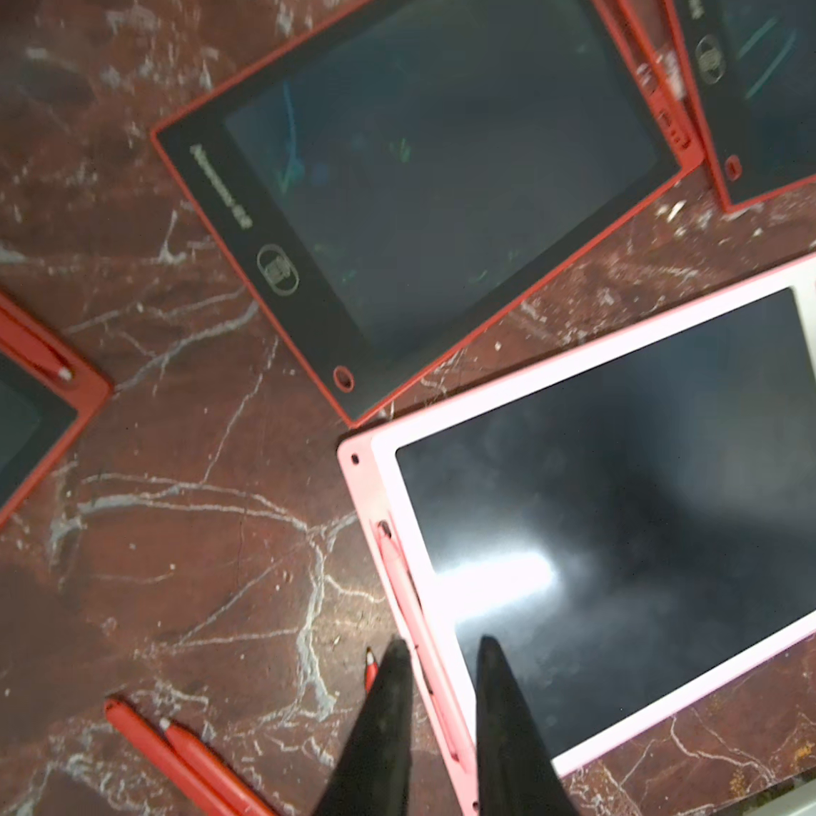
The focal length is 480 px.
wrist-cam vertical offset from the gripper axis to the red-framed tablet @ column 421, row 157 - 3.0 inches up.
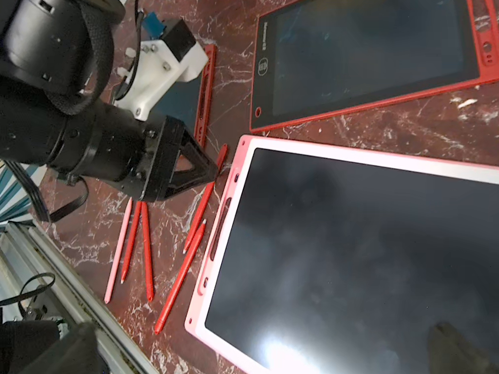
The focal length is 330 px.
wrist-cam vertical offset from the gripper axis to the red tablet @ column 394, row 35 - 1.6 inches up.
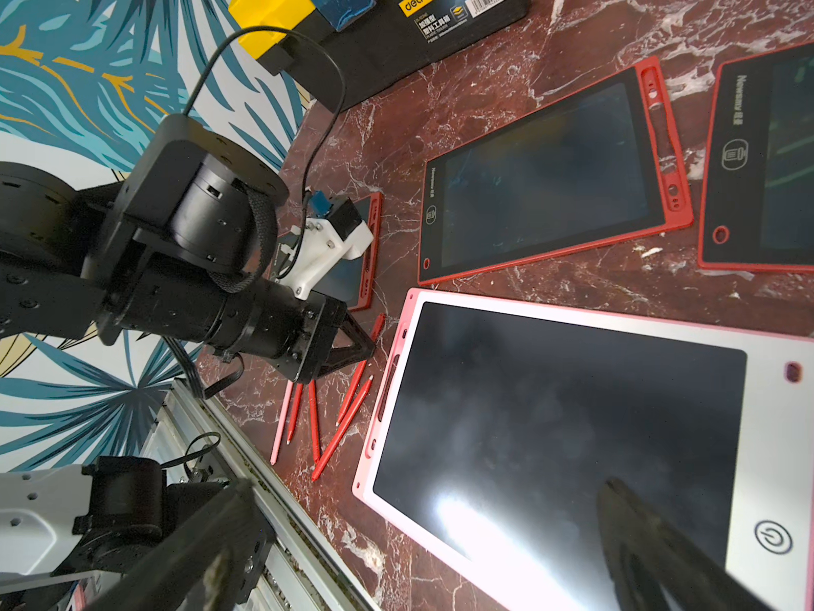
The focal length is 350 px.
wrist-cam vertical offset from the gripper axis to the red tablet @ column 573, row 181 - 1.6 inches up.
